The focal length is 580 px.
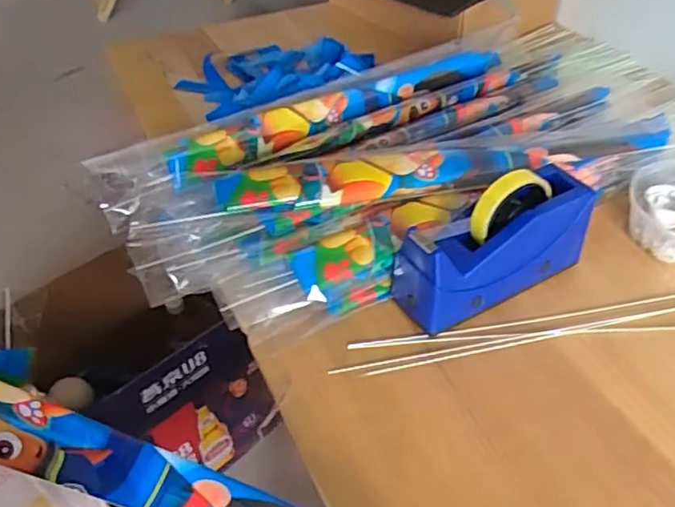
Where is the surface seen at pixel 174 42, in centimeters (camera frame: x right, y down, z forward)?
(-29.3, -37.7, 116.0)

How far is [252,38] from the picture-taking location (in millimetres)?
1320

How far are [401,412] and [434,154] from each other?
0.281 metres

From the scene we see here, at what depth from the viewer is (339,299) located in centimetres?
58.3

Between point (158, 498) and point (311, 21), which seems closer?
point (158, 498)

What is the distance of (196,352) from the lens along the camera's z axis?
0.830m

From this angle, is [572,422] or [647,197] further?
[647,197]

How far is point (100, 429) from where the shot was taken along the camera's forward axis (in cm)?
38.0

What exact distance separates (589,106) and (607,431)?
46.2 centimetres

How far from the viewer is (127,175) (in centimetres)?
68.8

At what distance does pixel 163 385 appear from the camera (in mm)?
812

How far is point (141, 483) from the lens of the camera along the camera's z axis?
14.68 inches

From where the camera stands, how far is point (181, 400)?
0.848 m

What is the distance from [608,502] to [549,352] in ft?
0.498

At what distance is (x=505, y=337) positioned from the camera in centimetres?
56.2

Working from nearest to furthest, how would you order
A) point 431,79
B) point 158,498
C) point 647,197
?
point 158,498 < point 647,197 < point 431,79

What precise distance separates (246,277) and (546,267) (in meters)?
0.307

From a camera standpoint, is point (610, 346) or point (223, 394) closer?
point (610, 346)

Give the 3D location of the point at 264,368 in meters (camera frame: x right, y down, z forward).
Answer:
(-0.067, 0.109, 0.546)

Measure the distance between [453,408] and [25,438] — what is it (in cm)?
32.6

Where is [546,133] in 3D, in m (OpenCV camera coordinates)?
(0.246, -0.136, 0.696)

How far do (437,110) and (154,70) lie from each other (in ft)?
1.811

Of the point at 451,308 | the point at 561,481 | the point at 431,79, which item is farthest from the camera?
the point at 431,79
